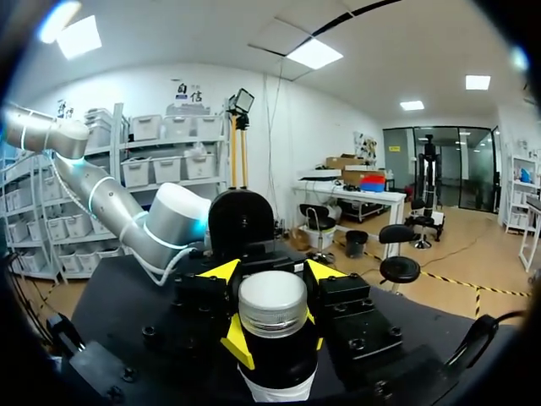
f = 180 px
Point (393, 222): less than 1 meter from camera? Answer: no
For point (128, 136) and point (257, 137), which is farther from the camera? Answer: point (257, 137)
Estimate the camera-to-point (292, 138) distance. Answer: approximately 2.7 meters
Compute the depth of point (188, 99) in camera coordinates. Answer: approximately 1.8 meters
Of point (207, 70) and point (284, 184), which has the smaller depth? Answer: point (207, 70)
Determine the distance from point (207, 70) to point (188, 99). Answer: approximately 0.5 meters
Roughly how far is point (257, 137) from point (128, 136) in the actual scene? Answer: approximately 1.7 meters
